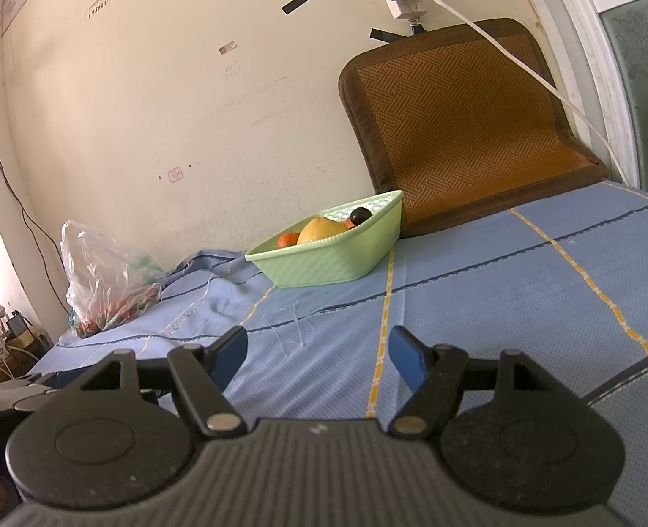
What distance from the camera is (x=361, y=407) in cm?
16.1

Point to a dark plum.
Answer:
(361, 215)

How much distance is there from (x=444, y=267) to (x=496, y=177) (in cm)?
25.4

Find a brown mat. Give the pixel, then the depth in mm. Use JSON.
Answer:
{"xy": [463, 125], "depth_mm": 422}

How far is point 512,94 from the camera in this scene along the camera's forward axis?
0.387 m

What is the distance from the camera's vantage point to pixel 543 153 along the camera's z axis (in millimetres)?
399

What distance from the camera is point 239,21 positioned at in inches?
16.35

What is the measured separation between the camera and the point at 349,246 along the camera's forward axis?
29.8 centimetres

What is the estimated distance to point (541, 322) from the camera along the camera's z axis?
0.156 meters

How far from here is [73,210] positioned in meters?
0.609

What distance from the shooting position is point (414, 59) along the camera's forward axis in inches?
15.33

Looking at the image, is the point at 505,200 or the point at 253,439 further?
the point at 505,200

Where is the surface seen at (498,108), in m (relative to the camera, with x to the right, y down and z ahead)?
(0.279, -0.242, 0.401)

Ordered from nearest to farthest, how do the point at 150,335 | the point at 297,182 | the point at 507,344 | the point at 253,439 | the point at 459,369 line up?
the point at 253,439, the point at 459,369, the point at 507,344, the point at 150,335, the point at 297,182

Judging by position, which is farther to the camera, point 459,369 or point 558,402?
point 459,369

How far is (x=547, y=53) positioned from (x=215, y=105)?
1.985 feet

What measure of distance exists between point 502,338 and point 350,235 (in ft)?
0.540

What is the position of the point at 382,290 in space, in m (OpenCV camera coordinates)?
(0.052, 0.024, 0.278)

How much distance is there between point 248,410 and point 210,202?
0.457 meters
